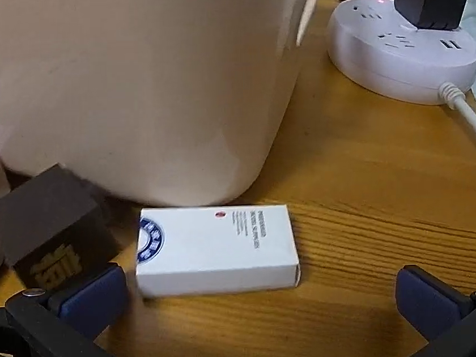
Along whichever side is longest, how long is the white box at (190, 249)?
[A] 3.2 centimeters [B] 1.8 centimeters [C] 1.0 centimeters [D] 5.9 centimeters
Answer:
[D] 5.9 centimeters
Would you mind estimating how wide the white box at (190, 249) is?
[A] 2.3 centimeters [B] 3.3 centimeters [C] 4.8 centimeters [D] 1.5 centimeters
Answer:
[B] 3.3 centimeters
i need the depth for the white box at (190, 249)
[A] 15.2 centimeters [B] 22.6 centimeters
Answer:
[A] 15.2 centimeters
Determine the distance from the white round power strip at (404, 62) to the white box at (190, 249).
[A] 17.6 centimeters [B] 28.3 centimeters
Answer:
[A] 17.6 centimeters
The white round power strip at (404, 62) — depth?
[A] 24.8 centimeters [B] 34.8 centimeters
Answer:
[A] 24.8 centimeters
